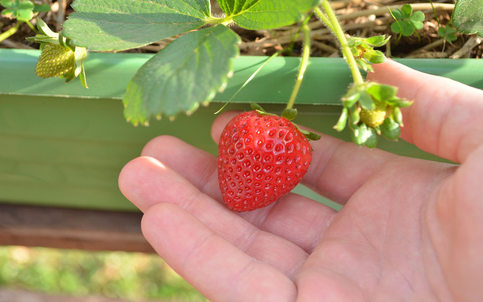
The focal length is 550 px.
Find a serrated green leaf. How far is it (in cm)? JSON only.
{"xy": [182, 74], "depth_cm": 18.1}
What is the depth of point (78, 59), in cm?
20.9
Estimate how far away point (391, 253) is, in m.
0.209
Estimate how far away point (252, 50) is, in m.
0.259
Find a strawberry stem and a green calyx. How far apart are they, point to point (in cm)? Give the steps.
Strawberry stem: at (303, 64), depth ≈ 21.0 cm
Green calyx: at (371, 112), depth ≈ 18.3 cm
Gap across the image ≈ 2.8 cm
Depth gap = 21.0 − 18.3 = 2.7 cm
Total distance = √(gap across the image² + depth gap²) = √(2.8² + 2.7²) = 3.9 cm
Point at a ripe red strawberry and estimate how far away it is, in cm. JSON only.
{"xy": [260, 159], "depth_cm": 21.3}
